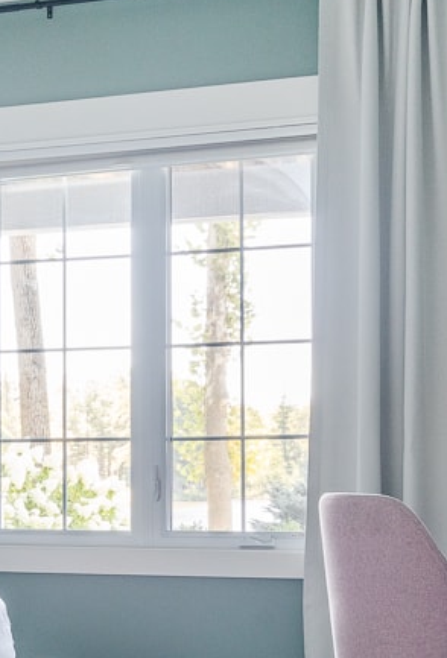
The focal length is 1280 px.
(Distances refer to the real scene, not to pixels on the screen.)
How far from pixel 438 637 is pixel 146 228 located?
2.46 meters

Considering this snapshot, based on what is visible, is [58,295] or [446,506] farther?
[58,295]

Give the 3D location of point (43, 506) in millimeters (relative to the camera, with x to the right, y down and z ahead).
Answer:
(-690, 679, 4837)

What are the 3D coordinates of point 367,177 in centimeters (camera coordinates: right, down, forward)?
(47, -50, 435)

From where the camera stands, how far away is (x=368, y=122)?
437 cm

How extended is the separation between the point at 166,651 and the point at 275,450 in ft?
2.74

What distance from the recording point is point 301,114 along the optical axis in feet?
15.0

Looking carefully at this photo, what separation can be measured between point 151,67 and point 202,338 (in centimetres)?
100

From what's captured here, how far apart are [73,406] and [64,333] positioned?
0.28 meters

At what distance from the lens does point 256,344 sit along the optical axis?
4670mm

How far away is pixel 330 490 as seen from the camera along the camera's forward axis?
4.33 m

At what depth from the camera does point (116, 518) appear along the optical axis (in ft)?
15.6

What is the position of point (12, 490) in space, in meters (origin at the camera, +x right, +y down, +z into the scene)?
(-0.81, 0.62, 4.88)

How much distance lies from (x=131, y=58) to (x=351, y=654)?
273 cm

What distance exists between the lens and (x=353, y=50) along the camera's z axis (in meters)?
4.44

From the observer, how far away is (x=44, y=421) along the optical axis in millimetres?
4855

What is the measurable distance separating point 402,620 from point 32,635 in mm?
2357

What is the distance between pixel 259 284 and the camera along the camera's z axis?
4.69 metres

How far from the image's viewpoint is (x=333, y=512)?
279 cm
